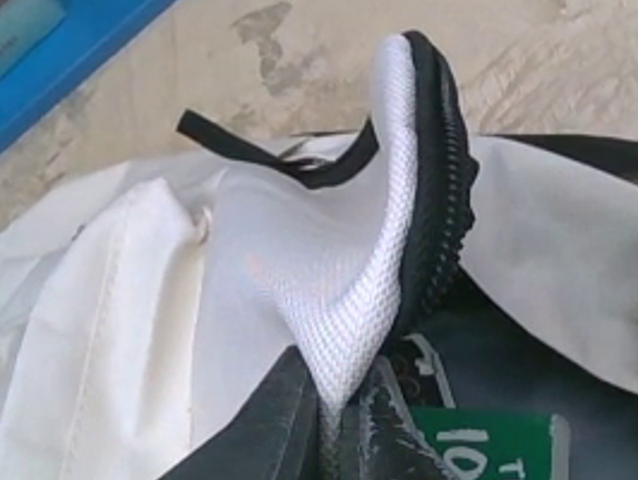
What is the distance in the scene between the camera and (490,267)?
1.051 feet

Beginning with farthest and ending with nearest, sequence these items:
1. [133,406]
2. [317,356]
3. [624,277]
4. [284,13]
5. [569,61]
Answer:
[284,13]
[569,61]
[624,277]
[133,406]
[317,356]

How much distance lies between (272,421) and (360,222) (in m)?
0.052

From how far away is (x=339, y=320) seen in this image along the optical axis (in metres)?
0.134

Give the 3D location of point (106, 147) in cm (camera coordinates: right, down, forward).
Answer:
(-10.9, -4.8, 49.0)

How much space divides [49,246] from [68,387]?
0.138 meters

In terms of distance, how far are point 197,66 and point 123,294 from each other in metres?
0.220

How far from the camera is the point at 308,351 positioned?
0.442ft

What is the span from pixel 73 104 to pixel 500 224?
0.279m

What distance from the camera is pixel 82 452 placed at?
11.27 inches

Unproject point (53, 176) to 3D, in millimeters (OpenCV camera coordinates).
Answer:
(-137, -33, 498)

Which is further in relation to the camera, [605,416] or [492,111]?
[492,111]

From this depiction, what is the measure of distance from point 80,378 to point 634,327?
18.1cm

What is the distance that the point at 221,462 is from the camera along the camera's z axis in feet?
0.320

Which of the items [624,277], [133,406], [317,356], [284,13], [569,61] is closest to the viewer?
[317,356]

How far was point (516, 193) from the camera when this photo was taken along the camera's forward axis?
0.327 m

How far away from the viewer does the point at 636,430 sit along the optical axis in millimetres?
324

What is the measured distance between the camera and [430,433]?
305 millimetres

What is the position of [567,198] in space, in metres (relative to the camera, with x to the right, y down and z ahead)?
(0.088, -0.015, 0.326)

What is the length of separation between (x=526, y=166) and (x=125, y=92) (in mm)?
249

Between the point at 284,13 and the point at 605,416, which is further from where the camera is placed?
the point at 284,13

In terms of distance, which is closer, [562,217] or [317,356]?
[317,356]

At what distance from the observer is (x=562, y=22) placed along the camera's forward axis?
0.407 meters
